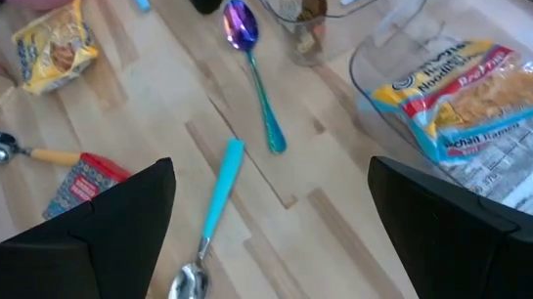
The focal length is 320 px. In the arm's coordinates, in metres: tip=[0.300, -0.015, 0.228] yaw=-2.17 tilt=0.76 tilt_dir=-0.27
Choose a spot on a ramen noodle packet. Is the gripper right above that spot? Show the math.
Ramen noodle packet: at (59, 51)
Spot straight below the gripper: (328, 216)
Error right in the picture ≈ -0.331 m
Error up in the picture ≈ 0.212 m
Picture right, in the arm's axes = (cos(yaw), sin(yaw)) = (cos(-2.17), sin(-2.17)) = (-0.564, -0.826)
Picture up, in the arm's axes = (-sin(yaw), cos(yaw)) = (0.826, -0.564)
Move = error right × picture right + error up × picture up = -0.331 × (-0.564, -0.826) + 0.212 × (0.826, -0.564) = (0.362, 0.154) m
Goal = tip + move = (0.300, -0.015) + (0.362, 0.154) = (0.662, 0.139) m
Distance to move = √(0.362² + 0.154²) = 0.393 m
Lined up (within 0.02 m)? 0.393 ≥ 0.02, so no
